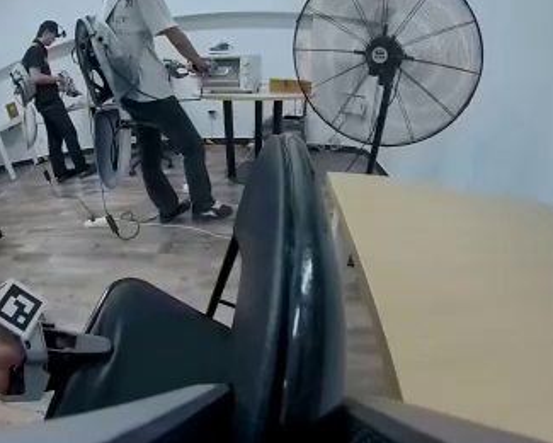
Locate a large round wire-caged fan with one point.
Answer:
[388,51]

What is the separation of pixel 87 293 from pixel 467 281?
5.415ft

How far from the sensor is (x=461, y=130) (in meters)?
1.45

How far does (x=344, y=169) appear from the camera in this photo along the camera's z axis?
272.8 centimetres

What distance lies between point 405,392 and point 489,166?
1.56 metres

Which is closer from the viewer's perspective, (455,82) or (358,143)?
(455,82)

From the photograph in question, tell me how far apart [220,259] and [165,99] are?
971mm

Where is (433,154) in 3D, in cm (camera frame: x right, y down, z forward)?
(116.6, -53.9, 177.0)

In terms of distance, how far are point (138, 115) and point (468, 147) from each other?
1.94 m

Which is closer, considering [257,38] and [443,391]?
[443,391]

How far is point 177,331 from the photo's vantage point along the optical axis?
15.63 inches

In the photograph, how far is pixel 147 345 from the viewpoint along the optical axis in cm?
36.4

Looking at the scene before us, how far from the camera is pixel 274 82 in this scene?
6.316 ft

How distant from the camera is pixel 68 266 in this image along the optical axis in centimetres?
138.8

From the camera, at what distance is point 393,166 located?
7.876 ft

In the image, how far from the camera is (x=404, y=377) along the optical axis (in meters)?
0.21

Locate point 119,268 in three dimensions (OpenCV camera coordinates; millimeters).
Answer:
(-952, 258, 1400)

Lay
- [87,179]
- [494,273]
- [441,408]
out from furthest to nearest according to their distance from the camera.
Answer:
1. [87,179]
2. [494,273]
3. [441,408]
